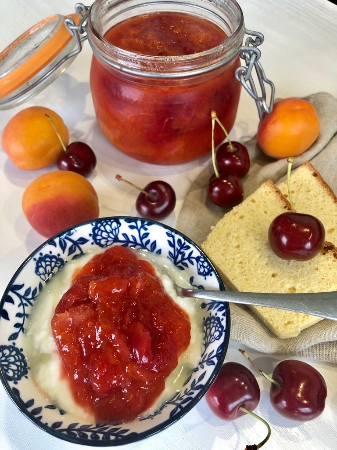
### delta depth the metal clasp wire at 247,75 vs the white yogurt in bowl at 51,355?
49mm.

### What's the depth to the dark red cherry at 298,390?
294mm.

### Taking 810mm as the threshold, is the apricot at 59,201 beyond it from the camera?
No.

### how far away is point 43,293 from the camera in this shot
305mm.

